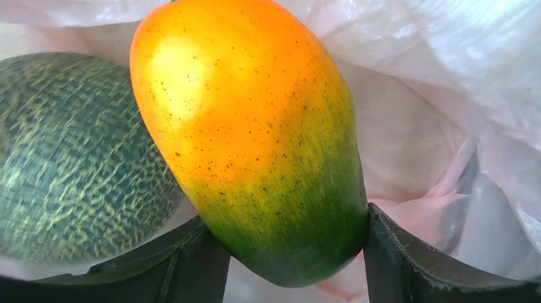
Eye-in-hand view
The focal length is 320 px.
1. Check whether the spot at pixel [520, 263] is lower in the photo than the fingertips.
Yes.
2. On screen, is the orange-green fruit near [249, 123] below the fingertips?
No.
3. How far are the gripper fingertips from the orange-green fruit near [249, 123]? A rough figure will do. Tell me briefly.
The distance separating the orange-green fruit near [249, 123] from the fingertips is 7 cm.
